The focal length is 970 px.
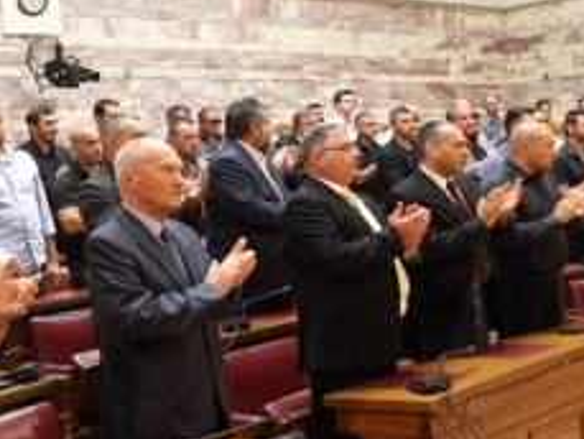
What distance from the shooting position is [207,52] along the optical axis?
28.2ft

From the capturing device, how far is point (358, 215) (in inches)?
131

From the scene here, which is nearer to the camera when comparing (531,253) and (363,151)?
(531,253)

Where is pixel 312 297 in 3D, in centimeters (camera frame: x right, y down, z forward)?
(6, 26, 326)

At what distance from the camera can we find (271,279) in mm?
4542

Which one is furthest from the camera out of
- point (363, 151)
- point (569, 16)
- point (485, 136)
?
point (569, 16)

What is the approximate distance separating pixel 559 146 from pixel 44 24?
13.1ft

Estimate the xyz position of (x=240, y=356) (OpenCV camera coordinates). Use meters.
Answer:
(-0.19, 0.51, 3.63)

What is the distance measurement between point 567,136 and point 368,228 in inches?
119

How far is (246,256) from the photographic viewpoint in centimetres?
249

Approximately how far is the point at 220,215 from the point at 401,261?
1.09 metres

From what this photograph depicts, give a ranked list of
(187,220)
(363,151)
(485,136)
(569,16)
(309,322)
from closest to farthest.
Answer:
(309,322) → (187,220) → (363,151) → (485,136) → (569,16)

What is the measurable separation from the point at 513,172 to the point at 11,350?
2.26 meters

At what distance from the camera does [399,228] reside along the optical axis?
125 inches

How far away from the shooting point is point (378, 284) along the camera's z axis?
3.28m

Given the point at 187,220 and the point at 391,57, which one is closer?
the point at 187,220

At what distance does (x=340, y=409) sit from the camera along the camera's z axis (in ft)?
10.2

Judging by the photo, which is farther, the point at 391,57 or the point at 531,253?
the point at 391,57

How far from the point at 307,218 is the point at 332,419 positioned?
0.71m

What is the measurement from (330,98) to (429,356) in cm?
588

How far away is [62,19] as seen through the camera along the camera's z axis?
7.70 metres

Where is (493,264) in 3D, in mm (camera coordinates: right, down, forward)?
(803, 183, 4011)

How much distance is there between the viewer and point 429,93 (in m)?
10.5
